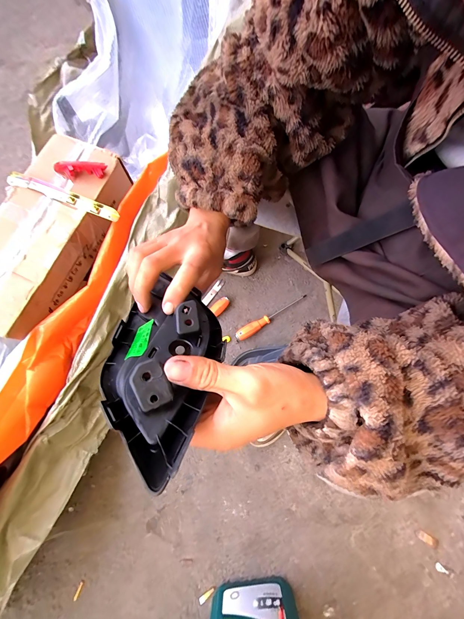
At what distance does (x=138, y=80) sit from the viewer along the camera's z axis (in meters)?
0.84

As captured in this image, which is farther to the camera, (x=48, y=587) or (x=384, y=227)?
(x=48, y=587)

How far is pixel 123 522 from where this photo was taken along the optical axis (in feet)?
2.19

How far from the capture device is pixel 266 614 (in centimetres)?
51.9

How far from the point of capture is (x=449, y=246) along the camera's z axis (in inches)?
6.87

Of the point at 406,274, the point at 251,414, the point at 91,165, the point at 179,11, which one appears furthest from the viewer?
the point at 179,11

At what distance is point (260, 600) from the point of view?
553mm

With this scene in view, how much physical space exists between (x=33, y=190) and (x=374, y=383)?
0.81 metres

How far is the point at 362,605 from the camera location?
0.61m

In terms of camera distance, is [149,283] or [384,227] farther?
[384,227]

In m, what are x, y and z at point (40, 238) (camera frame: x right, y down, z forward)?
(-0.459, -0.170, 0.606)

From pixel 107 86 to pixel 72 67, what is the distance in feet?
0.59

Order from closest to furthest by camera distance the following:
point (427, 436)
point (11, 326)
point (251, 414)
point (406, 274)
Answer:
point (251, 414)
point (427, 436)
point (406, 274)
point (11, 326)

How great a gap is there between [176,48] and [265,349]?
1065 mm

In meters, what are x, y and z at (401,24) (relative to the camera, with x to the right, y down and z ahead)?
(0.135, -0.227, 0.202)

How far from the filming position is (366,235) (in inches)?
14.00

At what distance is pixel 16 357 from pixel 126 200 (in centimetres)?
45.4

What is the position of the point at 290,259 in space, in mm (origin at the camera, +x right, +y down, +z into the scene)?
(198, -168, 852)

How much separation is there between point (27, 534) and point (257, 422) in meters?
0.71

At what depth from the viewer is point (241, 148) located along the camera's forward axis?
0.29m

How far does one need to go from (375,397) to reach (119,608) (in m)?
0.89

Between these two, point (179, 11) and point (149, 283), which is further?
point (179, 11)

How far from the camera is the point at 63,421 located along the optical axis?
0.60 metres
